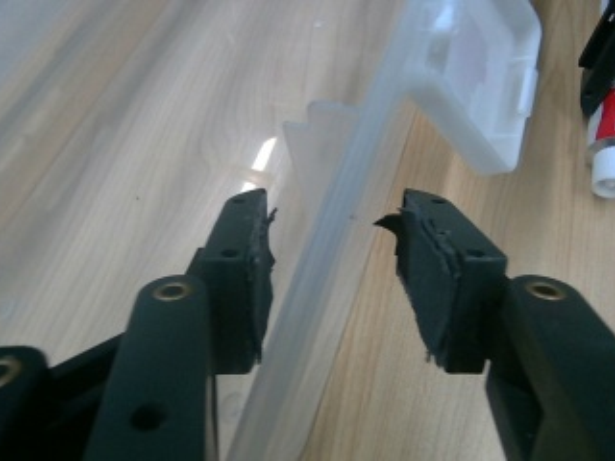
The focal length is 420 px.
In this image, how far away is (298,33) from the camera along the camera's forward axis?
0.24 m

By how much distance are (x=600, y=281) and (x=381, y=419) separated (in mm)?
100

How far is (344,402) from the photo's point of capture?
15.3 cm

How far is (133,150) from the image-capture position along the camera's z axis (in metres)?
0.22

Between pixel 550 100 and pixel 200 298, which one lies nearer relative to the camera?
pixel 200 298

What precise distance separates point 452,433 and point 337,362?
4.7 cm

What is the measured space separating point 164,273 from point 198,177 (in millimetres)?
51

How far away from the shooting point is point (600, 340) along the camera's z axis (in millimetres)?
61

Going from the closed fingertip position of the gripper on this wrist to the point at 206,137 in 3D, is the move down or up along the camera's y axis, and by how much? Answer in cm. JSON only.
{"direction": "up", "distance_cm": 5.1}

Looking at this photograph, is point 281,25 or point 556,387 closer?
point 556,387

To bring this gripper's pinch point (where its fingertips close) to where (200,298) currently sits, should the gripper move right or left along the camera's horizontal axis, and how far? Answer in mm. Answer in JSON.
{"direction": "left", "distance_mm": 28}

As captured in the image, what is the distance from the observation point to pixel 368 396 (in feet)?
0.50

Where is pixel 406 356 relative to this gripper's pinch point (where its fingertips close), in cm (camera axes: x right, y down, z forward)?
(2.8, 4.6, 4.6)

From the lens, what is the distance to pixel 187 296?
0.07m

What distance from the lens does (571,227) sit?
6.77 inches

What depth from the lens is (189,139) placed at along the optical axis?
21.7 cm

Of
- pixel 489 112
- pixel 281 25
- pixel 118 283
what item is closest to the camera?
pixel 489 112

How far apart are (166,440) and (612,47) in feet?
0.70

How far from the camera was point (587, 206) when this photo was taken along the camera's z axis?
6.89 inches

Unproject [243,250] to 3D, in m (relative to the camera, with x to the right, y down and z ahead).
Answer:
(-0.012, 0.004, 0.080)

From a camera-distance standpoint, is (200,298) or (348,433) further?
(348,433)

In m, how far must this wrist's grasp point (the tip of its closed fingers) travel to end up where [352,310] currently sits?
0.06

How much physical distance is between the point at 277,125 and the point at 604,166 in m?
0.14

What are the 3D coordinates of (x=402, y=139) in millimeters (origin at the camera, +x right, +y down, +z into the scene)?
(46, -44, 201)

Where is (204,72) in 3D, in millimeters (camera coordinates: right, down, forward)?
(-59, -91, 239)

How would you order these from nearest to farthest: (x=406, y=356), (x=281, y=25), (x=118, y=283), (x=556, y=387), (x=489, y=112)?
(x=556, y=387) → (x=489, y=112) → (x=406, y=356) → (x=118, y=283) → (x=281, y=25)

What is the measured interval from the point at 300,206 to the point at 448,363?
0.395 feet
